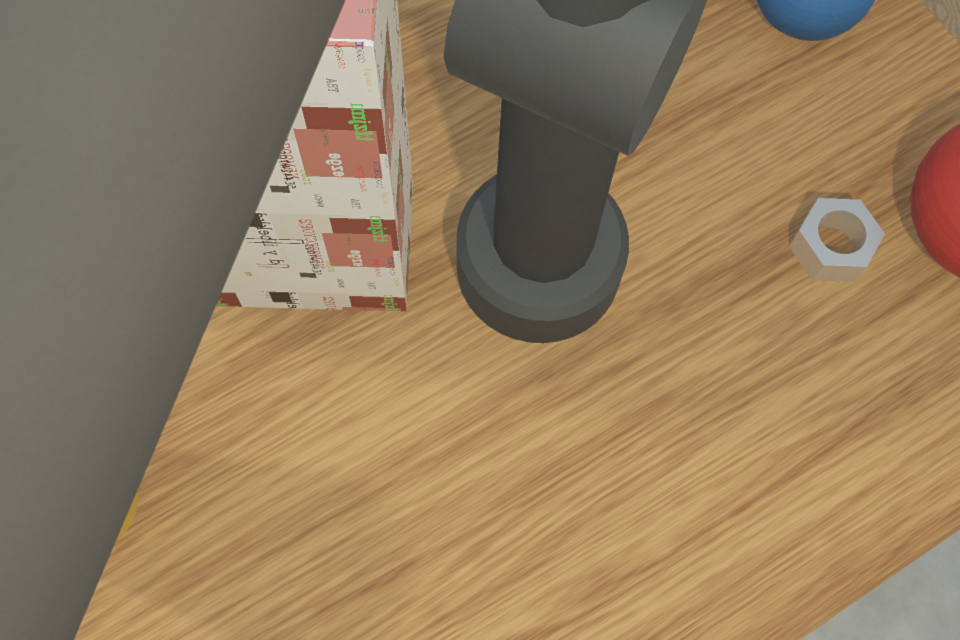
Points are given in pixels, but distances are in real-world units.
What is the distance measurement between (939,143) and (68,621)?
0.440 metres

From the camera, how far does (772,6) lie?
0.508 m

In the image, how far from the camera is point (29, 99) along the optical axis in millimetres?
84

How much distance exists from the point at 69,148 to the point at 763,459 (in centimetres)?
41.3

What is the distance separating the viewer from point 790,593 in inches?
17.48

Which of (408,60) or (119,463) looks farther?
(408,60)

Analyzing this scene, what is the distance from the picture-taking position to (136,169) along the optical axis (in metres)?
0.089

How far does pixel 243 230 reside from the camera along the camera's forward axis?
0.352 ft

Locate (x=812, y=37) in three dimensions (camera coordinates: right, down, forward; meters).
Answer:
(0.153, -0.130, 0.514)

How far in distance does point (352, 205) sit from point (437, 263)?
108mm

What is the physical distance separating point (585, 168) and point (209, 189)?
0.278 meters

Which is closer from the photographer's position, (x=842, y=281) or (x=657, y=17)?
(x=657, y=17)

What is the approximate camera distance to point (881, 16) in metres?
0.543

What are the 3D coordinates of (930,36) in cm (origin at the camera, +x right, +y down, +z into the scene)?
(21.8, -13.7, 53.9)

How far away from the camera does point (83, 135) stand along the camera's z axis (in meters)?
0.085

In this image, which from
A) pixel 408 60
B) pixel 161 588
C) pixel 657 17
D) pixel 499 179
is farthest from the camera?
pixel 408 60

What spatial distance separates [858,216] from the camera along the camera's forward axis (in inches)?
19.09

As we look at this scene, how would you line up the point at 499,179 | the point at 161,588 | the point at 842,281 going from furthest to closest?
1. the point at 842,281
2. the point at 161,588
3. the point at 499,179

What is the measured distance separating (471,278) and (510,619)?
5.38 inches

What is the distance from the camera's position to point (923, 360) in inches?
18.89

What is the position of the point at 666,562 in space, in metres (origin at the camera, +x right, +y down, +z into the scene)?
(0.075, 0.097, 0.448)

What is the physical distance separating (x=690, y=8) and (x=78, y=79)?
0.790 feet
